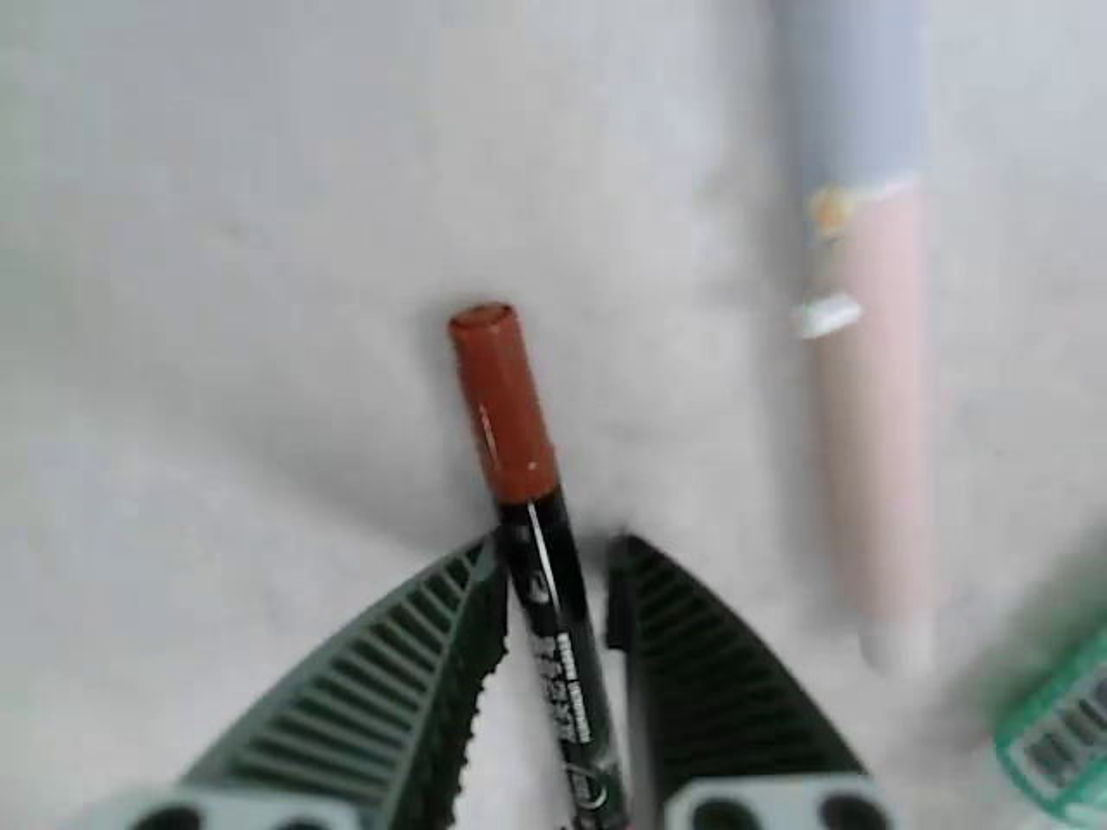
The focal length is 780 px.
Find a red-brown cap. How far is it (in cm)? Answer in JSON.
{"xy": [504, 403], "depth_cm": 11.9}
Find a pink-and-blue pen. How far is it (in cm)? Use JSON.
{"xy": [865, 346], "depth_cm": 11.7}
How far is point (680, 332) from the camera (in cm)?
12.0
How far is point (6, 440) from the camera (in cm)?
12.5
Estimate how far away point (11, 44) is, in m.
0.096
